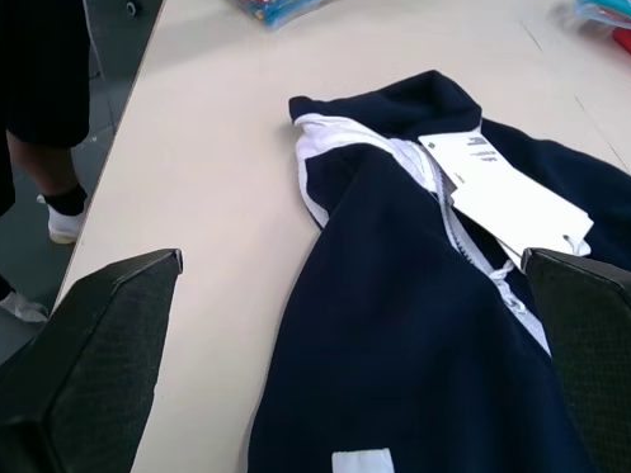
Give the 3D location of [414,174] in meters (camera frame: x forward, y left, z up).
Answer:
(0.308, -0.061, 0.038)

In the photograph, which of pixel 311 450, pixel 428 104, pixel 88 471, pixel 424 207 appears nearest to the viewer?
pixel 88 471

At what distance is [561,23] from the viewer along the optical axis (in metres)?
0.577

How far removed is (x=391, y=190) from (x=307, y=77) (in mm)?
181

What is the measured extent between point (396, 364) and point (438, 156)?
15.4cm

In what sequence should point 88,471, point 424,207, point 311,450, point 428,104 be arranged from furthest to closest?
point 428,104
point 424,207
point 311,450
point 88,471

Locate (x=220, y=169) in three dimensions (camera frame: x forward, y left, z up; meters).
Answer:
(0.319, 0.060, 0.043)

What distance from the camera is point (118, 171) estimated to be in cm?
29.5

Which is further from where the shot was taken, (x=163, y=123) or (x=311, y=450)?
(x=163, y=123)

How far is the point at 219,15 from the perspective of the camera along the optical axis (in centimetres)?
46.5

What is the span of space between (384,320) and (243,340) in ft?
0.218

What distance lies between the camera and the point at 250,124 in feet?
1.175

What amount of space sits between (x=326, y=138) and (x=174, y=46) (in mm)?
194

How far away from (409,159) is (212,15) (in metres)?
0.268

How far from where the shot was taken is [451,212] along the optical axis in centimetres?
29.7

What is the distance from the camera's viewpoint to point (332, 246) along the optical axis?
253 mm

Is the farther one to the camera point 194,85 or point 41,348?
point 194,85

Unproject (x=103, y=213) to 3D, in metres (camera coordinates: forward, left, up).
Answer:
(0.271, 0.115, 0.012)

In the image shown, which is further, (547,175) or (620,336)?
(547,175)

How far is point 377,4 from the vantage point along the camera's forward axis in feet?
1.765

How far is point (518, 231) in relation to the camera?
0.950 ft

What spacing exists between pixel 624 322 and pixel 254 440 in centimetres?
15.4

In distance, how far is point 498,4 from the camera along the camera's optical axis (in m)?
0.586
